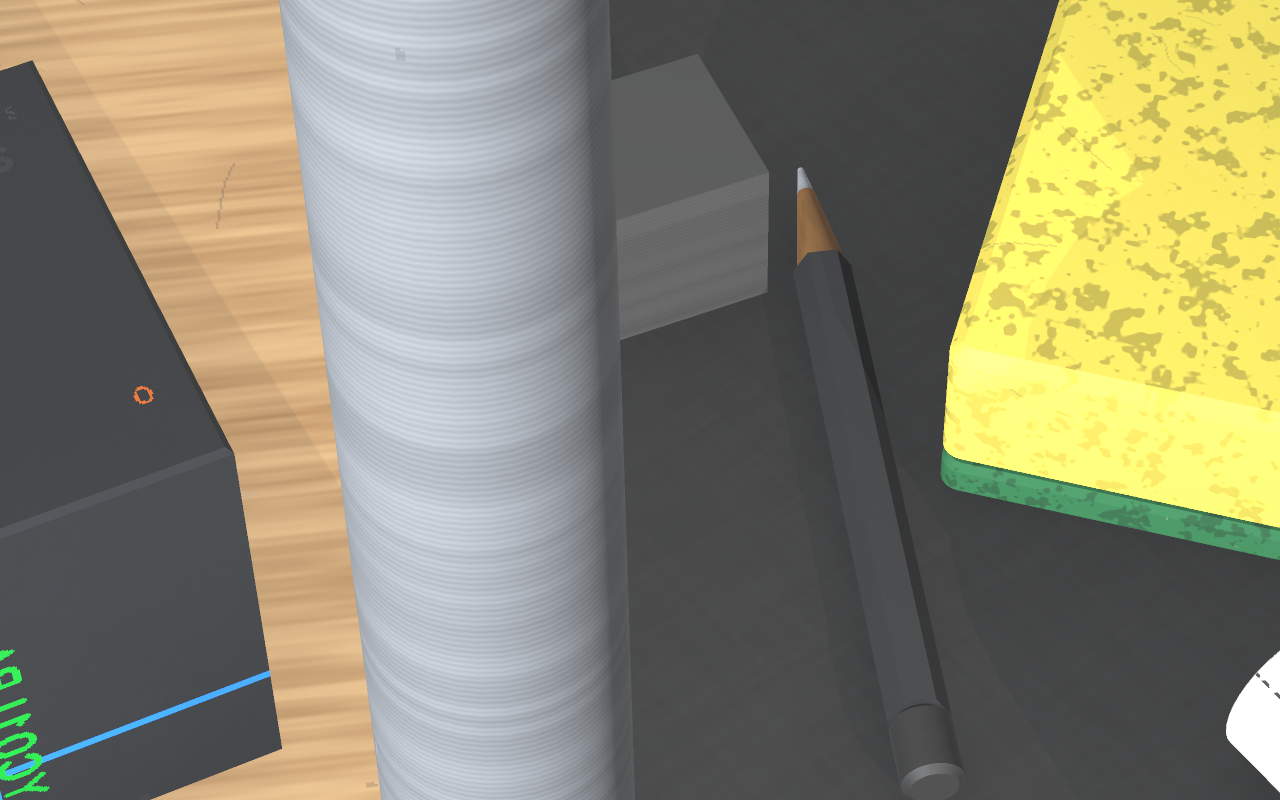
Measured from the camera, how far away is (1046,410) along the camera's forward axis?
49.6 cm

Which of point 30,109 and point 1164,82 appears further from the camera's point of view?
point 1164,82

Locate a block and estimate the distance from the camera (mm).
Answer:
[684, 198], 517 mm

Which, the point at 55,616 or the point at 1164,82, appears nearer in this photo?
the point at 55,616

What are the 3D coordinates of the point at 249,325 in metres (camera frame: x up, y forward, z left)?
(0.011, 0.526, 0.056)

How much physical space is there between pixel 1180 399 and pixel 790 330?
69mm

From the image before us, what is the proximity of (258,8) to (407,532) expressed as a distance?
32.4 centimetres

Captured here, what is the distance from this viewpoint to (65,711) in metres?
0.45

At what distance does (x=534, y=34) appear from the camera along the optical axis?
218mm

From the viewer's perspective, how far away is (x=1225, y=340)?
494mm

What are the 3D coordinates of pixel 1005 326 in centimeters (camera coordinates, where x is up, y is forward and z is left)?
(1.0, 49.6, -4.9)

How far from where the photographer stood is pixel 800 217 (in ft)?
1.78

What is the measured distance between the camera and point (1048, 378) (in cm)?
49.2

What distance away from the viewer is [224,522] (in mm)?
440

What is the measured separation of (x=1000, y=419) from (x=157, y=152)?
13.6 centimetres

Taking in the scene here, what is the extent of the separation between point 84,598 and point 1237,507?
0.16 m

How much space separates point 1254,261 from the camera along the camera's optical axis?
1.650ft

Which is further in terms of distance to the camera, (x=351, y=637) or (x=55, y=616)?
(x=351, y=637)
